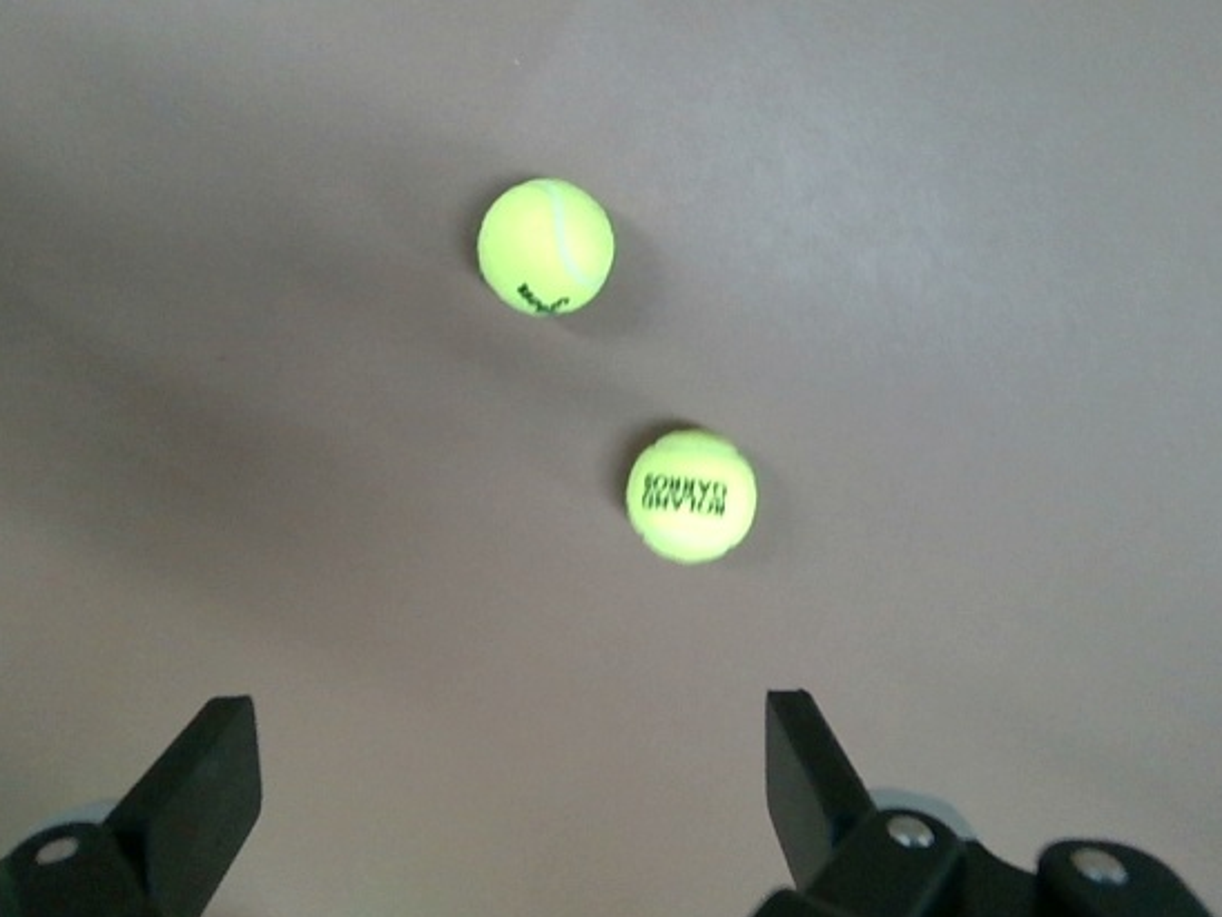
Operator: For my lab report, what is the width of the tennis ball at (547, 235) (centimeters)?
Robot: I'd say 6.5 cm.
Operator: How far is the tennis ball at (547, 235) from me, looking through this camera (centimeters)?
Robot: Around 40.7 cm.
